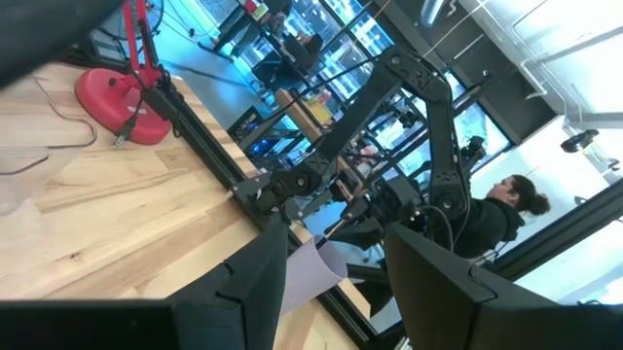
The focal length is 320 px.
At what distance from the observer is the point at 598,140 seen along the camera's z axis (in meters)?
3.663

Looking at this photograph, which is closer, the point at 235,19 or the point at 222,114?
the point at 222,114

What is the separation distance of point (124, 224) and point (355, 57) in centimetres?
411.0

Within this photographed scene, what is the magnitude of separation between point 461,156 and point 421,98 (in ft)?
0.387

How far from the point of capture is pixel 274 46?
163.77 inches

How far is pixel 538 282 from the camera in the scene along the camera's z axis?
3740 mm

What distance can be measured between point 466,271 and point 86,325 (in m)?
0.070

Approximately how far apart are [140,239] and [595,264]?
469.7cm

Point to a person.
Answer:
[506, 210]

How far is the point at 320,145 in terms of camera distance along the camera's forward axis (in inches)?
23.41

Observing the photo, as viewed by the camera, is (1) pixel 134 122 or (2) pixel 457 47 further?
(2) pixel 457 47

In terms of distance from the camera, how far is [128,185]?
429mm

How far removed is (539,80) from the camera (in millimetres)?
3930

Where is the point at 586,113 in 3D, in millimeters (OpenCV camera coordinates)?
(3244, -771, 3705)

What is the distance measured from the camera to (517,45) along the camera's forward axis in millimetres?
3839

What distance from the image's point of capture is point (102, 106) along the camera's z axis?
1.516ft

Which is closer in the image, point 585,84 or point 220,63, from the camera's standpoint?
point 585,84

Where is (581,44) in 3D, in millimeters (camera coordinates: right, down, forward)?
(2801, -1400, 3261)
